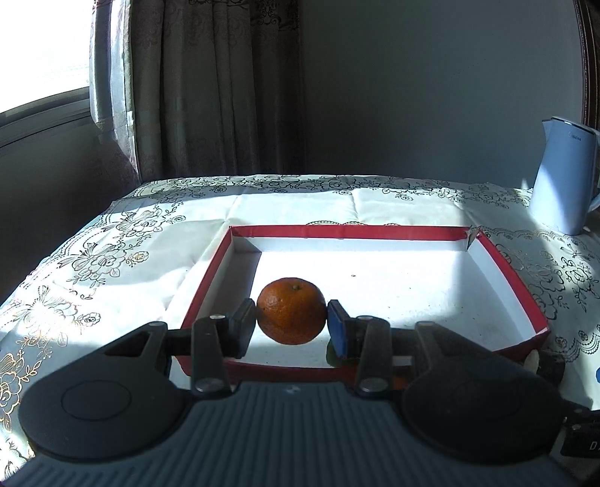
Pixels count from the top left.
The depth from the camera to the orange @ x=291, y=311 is 127 mm.
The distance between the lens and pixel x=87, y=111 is 571 mm.
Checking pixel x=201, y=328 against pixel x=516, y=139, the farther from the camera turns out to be pixel x=516, y=139.
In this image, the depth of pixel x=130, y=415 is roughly 44 mm.
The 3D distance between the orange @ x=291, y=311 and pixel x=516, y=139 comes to 1417 mm.
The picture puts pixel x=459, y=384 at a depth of 52 mm.
